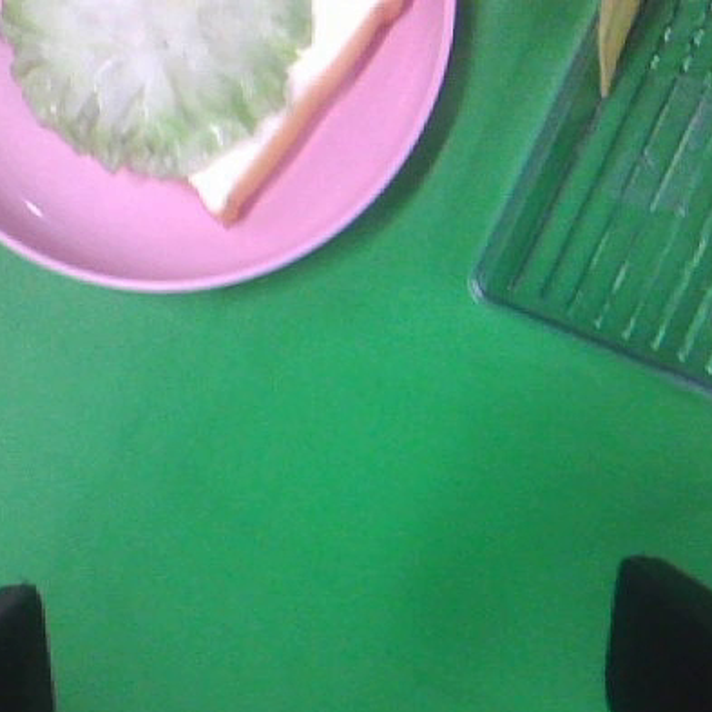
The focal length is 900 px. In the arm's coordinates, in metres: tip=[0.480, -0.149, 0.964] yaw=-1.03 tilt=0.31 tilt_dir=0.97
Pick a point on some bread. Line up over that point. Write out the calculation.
Bread: at (350, 26)
Spot straight below the gripper: (374, 435)
Gap right in the image ~ -0.011 m
Gap up in the image ~ 0.148 m
Image right, in the arm's axes = (cos(yaw), sin(yaw)) = (cos(-1.03), sin(-1.03)) = (0.515, -0.857)
Image up, in the arm's axes = (-sin(yaw), cos(yaw)) = (0.857, 0.515)
Move = gap right * image right + gap up * image up = -0.011 * (0.515, -0.857) + 0.148 * (0.857, 0.515) = (0.121, 0.086) m
Goal = tip + move = (0.480, -0.149) + (0.121, 0.086) = (0.601, -0.063) m
Length of the move = sqrt(0.121**2 + 0.086**2) = 0.148 m
Lined up before the move (within 0.02 m)? 0.148 >= 0.02, so no
